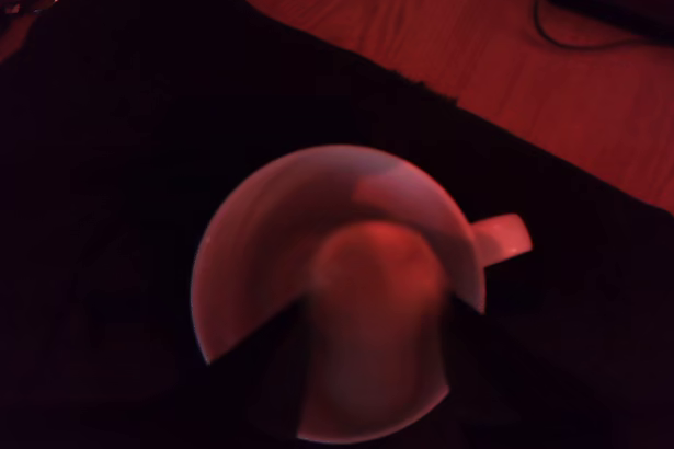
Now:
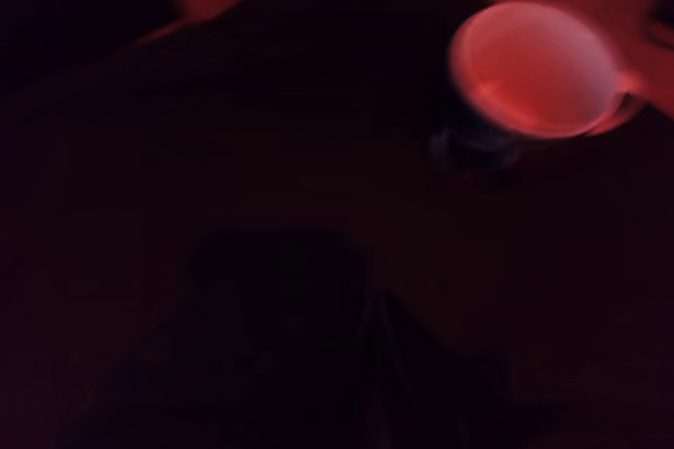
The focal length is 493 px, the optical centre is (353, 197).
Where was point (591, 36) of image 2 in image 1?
[429, 192]
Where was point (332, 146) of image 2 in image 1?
[102, 362]
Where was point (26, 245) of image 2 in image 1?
out of view
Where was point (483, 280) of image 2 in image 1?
out of view
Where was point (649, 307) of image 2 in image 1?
out of view
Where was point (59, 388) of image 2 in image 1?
out of view
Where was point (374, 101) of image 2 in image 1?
[157, 263]
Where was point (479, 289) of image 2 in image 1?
out of view
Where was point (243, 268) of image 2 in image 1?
out of view
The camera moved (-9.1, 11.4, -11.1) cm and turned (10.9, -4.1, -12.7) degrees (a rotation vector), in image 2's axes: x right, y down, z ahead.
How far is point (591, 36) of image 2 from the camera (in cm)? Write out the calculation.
In image 1: (429, 192)
Lens distortion: small
Without the rotation = (429, 192) rotated by (-10.9, 4.1, 12.7) degrees = (456, 308)
Disparity in y = 308 - 36 = 272 px
Pixels from centre = 308 - 197 = 111 px
Depth = (focal length * move down - pixels from centre * move ahead) / disparity = (493 * 11.4 - 111 * (-11.1)) / 272 = (5620.2 - (-1232.1)) / 272 = 6852.3 / 272 = 25.2 cm
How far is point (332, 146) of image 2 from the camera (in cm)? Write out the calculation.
In image 1: (102, 362)
Lens distortion: small
Without the rotation = (102, 362) rotated by (-10.9, 4.1, 12.7) degrees = (87, 405)
Disparity in y = 405 - 146 = 259 px
Pixels from centre = 405 - 197 = 208 px
Depth = (focal length * move down - pixels from centre * move ahead) / disparity = (493 * 11.4 - 208 * (-11.1)) / 259 = (5620.2 - (-2308.8)) / 259 = 7929 / 259 = 30.6 cm
